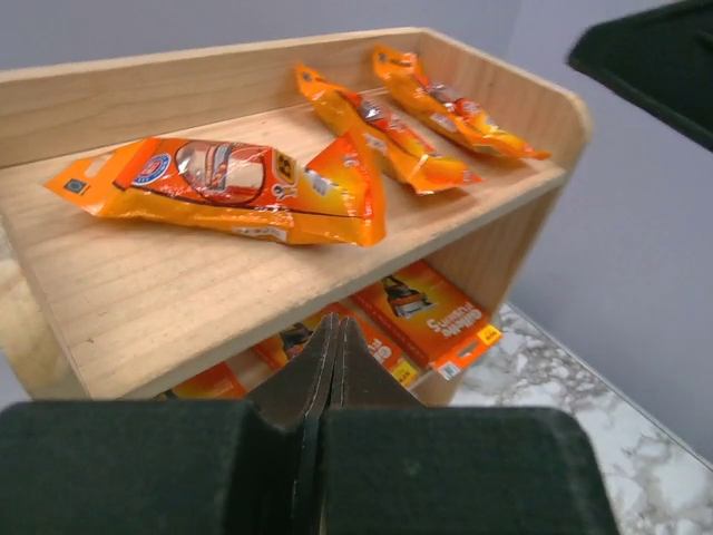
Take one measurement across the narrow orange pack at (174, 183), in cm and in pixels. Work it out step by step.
Physical size: about 17.8 cm
Opposite edges: (50, 180), (382, 189)
Apparent size = sqrt((382 - 50)^2 + (189 - 180)^2) = 332 px
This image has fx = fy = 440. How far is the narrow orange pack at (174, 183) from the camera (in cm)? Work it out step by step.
Distance from the camera = focal length * physical size / apparent size = 440 * 17.8 / 332 = 23.6 cm
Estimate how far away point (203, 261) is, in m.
0.234
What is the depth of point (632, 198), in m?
0.652
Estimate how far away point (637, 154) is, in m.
0.625
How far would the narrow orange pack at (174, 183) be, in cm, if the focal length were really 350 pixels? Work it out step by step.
Distance from the camera = focal length * physical size / apparent size = 350 * 17.8 / 332 = 18.8 cm
